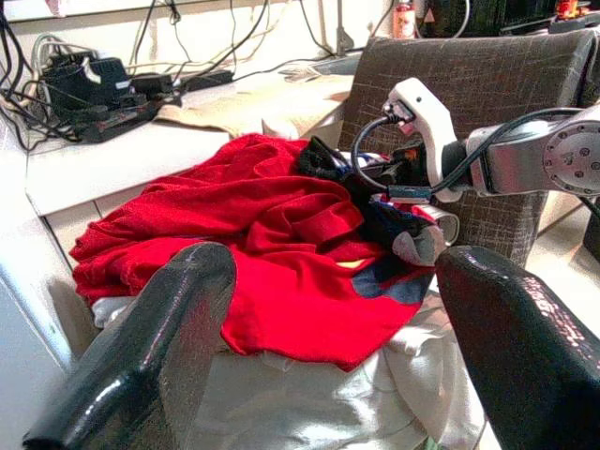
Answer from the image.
Of the power strip at pixel (118, 118) and the grey checked chair at pixel (487, 75), the more remote from the camera is the power strip.
Measured from the camera, the closer of the point at (282, 120) and the point at (58, 348) is the point at (58, 348).
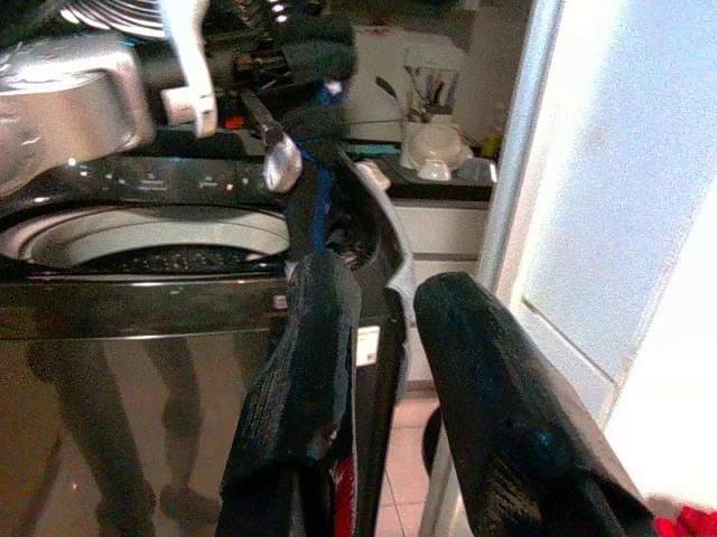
Of the point at (646, 453) and the point at (235, 369), the more remote from the camera is the point at (235, 369).
Measured from the camera, the closer of the point at (380, 261) and the point at (639, 128) is the point at (639, 128).
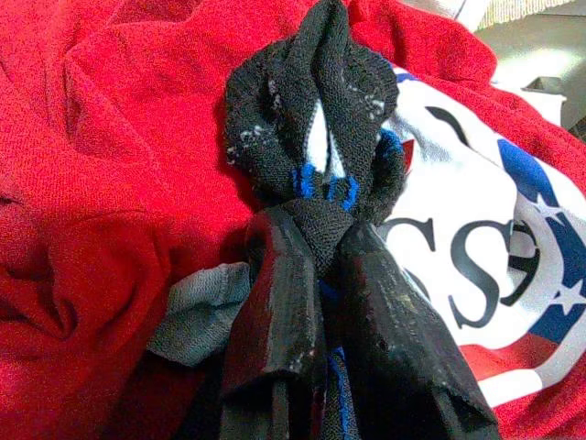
Of the point at (236, 328) and the point at (159, 73), the more remote from the camera is the point at (159, 73).
Measured from the camera, the closer of the black sock at pixel (311, 110) and the point at (208, 112) is the black sock at pixel (311, 110).
